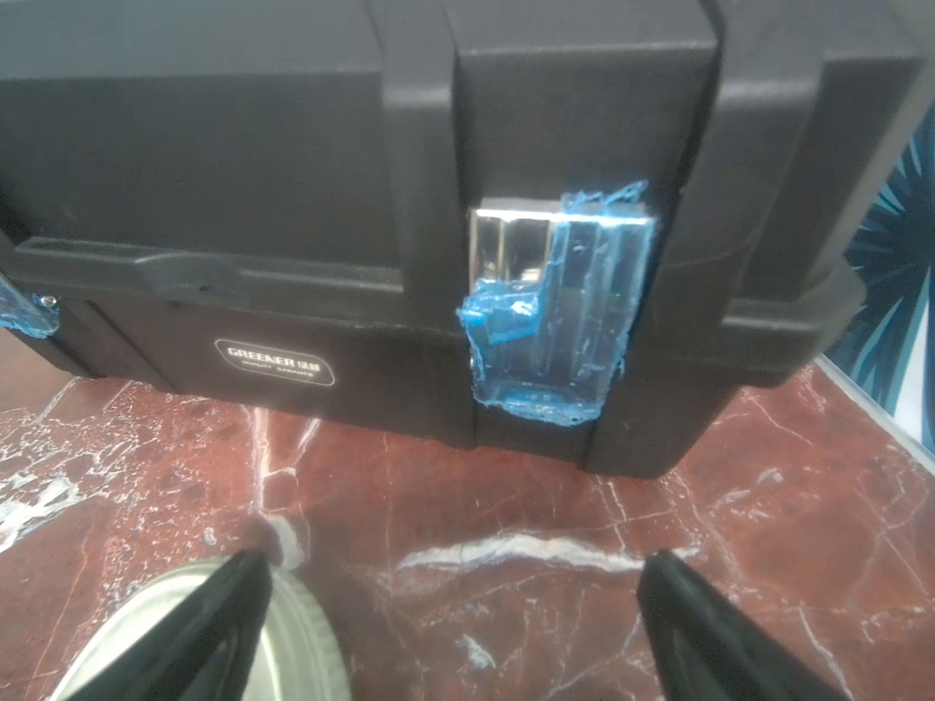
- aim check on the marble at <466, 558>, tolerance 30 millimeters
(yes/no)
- No
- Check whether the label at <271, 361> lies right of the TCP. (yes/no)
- No
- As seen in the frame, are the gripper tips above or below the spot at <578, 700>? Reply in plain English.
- The gripper tips appear above the spot at <578, 700> in the frame.
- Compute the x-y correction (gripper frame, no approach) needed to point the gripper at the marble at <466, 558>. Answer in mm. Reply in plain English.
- The alignment correction needed for the marble at <466, 558> in the gripper's frame is 6 millimeters to the right and 71 millimeters down.
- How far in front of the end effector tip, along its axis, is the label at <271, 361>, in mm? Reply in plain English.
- Along the gripper's pointing direction, the label at <271, 361> lies ahead of the fingertips by 101 millimeters.
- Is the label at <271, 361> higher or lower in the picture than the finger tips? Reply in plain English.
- The label at <271, 361> is higher in the picture.
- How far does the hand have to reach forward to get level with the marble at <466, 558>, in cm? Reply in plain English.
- Moving straight along its axis, the tool tip reaches the level of the marble at <466, 558> after 5.6 centimeters.
